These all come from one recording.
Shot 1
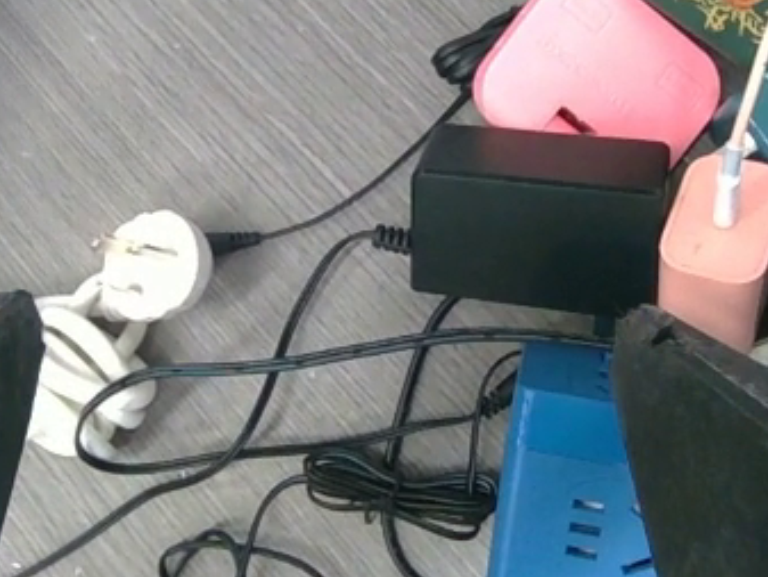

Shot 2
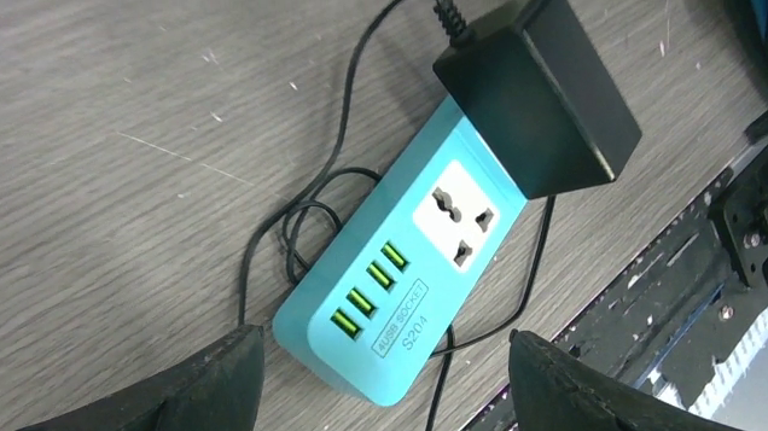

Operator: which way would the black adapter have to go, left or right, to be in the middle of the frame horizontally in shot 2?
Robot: left
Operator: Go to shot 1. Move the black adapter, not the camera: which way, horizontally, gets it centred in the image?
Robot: left
